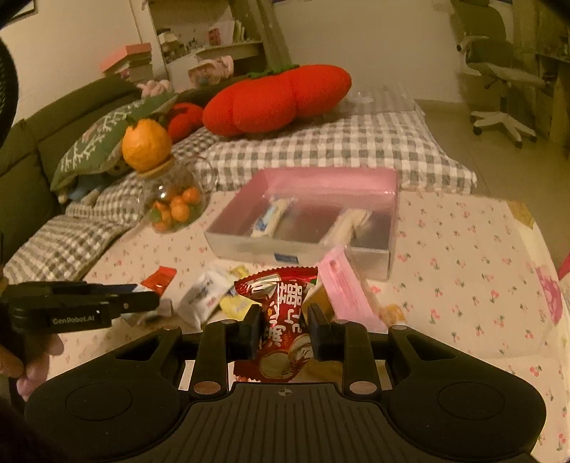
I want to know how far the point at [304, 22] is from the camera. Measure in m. It's 1.610 m away.
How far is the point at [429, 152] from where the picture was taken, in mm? The depth is 407 mm.
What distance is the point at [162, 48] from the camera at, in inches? That's 45.7 in.
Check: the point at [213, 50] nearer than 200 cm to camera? yes
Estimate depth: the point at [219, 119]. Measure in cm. I'd estimate 51.4 cm.
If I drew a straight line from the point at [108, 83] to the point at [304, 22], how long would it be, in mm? About 1647 mm.
